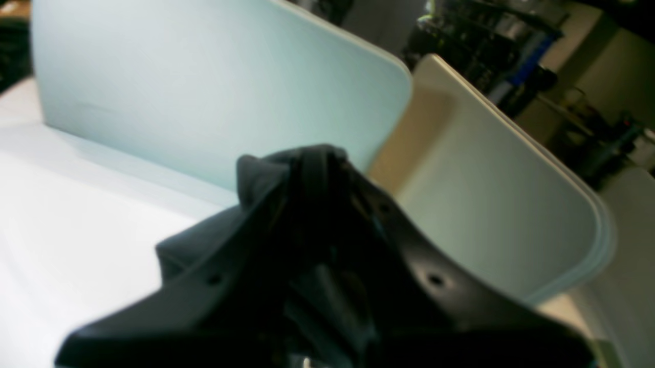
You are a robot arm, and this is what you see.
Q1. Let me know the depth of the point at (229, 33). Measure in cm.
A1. about 48.7cm

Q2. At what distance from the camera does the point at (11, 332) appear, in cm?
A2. about 37.7cm

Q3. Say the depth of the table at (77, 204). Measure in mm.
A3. about 541mm

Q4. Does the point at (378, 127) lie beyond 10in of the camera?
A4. yes

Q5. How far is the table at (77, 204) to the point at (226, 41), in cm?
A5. about 42.8cm

